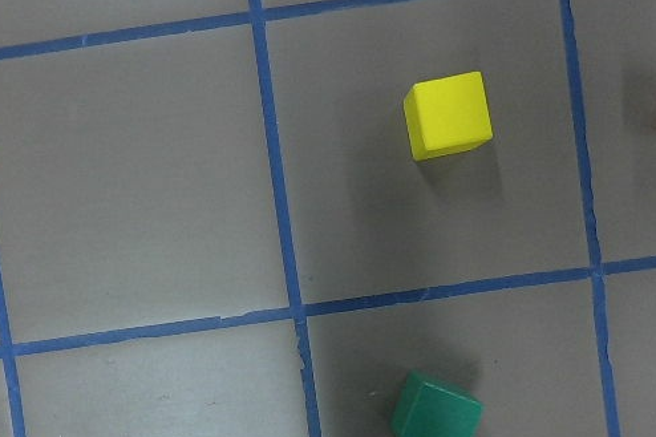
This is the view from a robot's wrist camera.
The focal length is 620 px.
(1) How much distance separates the camera from the yellow cube at column 448, row 120? Answer in a sentence.
Solution: Looking through the camera, the yellow cube at column 448, row 120 is about 439 mm away.
(2) Tell me the distance between the camera and the green cube at column 436, row 416. Answer in a sentence.
Solution: The green cube at column 436, row 416 lies at roughly 445 mm from the camera.
(3) The yellow cube at column 448, row 120 less wide than 30 mm? True or false?
Solution: False
